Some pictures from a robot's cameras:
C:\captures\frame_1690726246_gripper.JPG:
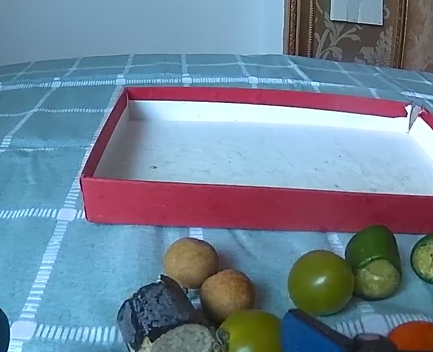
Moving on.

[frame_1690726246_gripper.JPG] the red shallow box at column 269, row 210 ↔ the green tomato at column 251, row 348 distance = 0.11 metres
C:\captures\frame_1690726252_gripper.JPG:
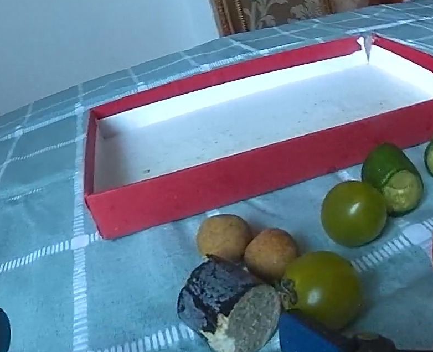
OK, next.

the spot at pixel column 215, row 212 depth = 0.26 metres
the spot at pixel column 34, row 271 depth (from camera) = 0.24 metres
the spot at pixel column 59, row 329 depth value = 0.19 metres
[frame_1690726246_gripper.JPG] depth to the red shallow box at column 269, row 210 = 0.25 metres
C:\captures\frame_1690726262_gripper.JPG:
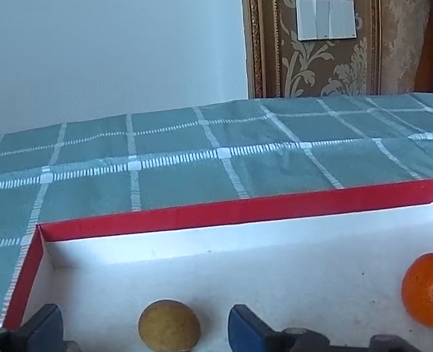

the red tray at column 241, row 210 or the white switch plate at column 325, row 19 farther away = The white switch plate
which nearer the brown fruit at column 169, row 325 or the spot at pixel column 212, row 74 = The brown fruit at column 169, row 325
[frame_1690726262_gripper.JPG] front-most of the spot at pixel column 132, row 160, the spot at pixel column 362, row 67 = The spot at pixel column 132, row 160
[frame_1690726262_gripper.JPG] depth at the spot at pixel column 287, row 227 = 0.28 metres
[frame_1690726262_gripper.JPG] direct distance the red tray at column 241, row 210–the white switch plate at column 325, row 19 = 0.71 metres
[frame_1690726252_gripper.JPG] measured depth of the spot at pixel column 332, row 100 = 0.37 metres
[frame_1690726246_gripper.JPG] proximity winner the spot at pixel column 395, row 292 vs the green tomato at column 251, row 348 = The green tomato at column 251, row 348
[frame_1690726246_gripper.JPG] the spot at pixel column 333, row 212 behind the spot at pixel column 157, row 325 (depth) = 0.10 metres
